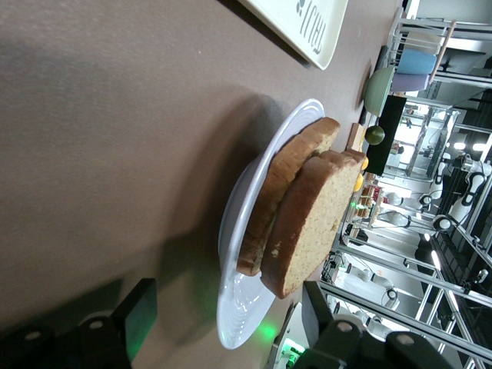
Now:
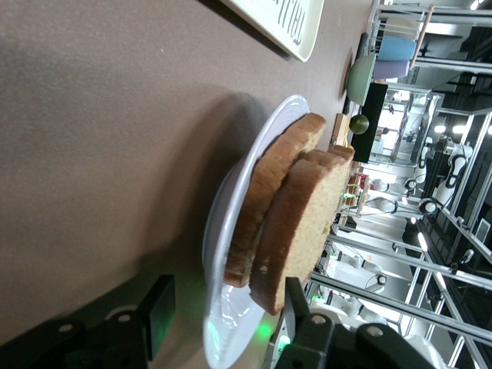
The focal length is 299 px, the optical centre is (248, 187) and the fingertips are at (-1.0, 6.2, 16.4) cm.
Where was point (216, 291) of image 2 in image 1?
[229, 276]
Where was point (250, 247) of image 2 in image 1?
[263, 236]
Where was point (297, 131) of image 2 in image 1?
[313, 132]
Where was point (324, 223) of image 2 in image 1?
[333, 219]
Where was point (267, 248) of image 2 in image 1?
[279, 234]
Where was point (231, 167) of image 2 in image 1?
[251, 161]
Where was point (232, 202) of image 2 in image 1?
[249, 192]
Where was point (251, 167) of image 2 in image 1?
[269, 161]
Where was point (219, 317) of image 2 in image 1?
[231, 302]
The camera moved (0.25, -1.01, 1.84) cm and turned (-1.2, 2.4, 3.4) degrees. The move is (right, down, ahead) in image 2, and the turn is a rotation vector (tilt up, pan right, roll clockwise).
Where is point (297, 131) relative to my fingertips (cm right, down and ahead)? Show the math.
Match in image 1: (313, 132)
Lens distortion: small
Corrected for the turn = (313, 132) rotated by (1.2, -2.4, -3.4) degrees = (297, 123)
Parallax in y = 123 − 131 = -8 px, too small to triangulate
Estimated depth ≈ 21.6 cm
Right of the camera = (x − centre x) × depth ÷ focal length = (297 − 248) × 21.6 ÷ 299 = 3.5 cm
Down from the camera = (y − centre y) × depth ÷ focal length = (131 − 187) × 21.6 ÷ 299 = -4.0 cm
From the fingertips = (right, down, depth) − fingertips = (3.5, -4.0, 21.6) − (-1.0, 6.2, 16.4) = (4.5, -10.2, 5.2) cm
Between the fingers? no
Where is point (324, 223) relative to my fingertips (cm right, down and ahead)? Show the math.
Match in image 1: (333, 219)
Lens distortion: small
Corrected for the turn = (333, 219) rotated by (1.2, -2.4, -3.4) degrees = (321, 208)
Parallax in y = 208 − 223 = -15 px
Pixels from centre = 208 − 187 = 21 px
Depth = (focal length × move down − pixels from centre × move ahead) ÷ parallax = (299 × (-1.01) − 21 × 1.84) ÷ (-15) = (-301.99 − 38.64) ÷ (-15) = -340.63 ÷ (-15) = 22.7 cm
Right of the camera = (x − centre x) × depth ÷ focal length = (324 − 248) × 22.7 ÷ 299 = 5.8 cm
Down from the camera = (y − centre y) × depth ÷ focal length = (223 − 187) × 22.7 ÷ 299 = 2.7 cm
From the fingertips = (right, down, depth) − fingertips = (5.8, 2.7, 22.7) − (-1.0, 6.2, 16.4) = (6.8, -3.5, 6.3) cm
Between the fingers? no
